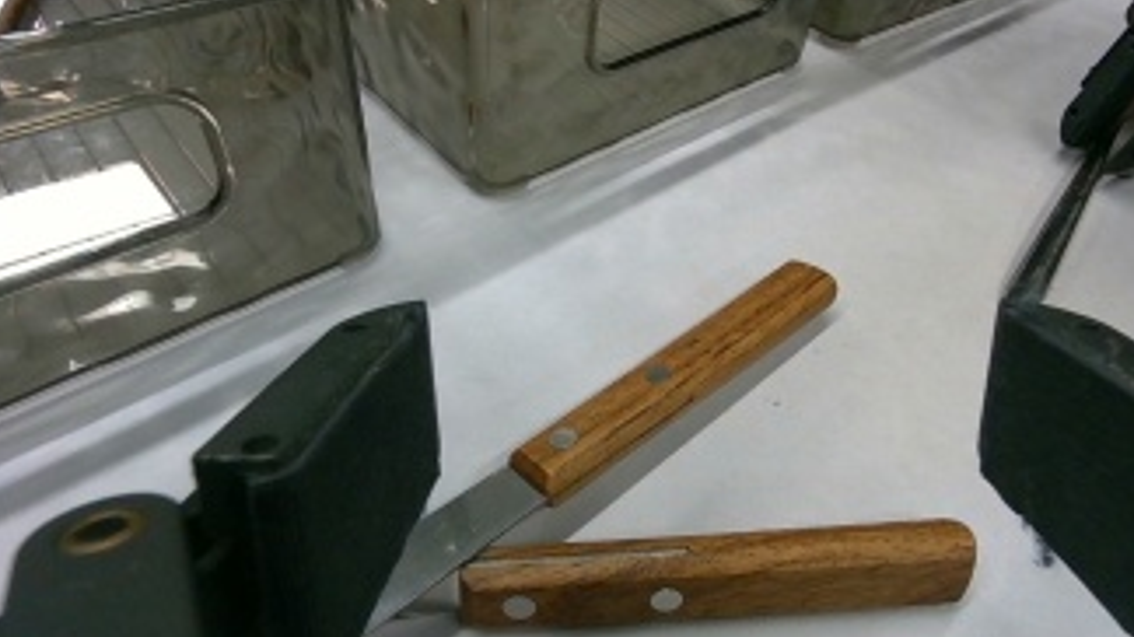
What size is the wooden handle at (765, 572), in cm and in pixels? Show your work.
Real size: about 9.6 cm
Edge pixels: (462, 592), (975, 559)
Size in the image = sqrt((975 - 462)^2 + (592 - 559)^2) = 514 px
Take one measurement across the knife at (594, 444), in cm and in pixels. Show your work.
Real size: about 1.3 cm
Edge pixels: (571, 413), (608, 463)
Size in the image = sqrt((608 - 571)^2 + (463 - 413)^2) = 62 px
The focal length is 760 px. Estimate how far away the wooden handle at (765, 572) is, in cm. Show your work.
Depth = focal length * real size / size in the image = 760 * 9.6 / 514 = 14.2 cm
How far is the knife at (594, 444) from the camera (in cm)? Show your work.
Depth = focal length * real size / size in the image = 760 * 1.3 / 62 = 15.9 cm
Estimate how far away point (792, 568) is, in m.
0.141
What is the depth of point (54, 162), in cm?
20.7
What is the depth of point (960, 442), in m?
0.183
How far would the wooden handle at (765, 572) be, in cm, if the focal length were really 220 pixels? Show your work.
Depth = focal length * real size / size in the image = 220 * 9.6 / 514 = 4.1 cm
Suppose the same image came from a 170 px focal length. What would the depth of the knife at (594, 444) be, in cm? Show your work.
Depth = focal length * real size / size in the image = 170 * 1.3 / 62 = 3.6 cm
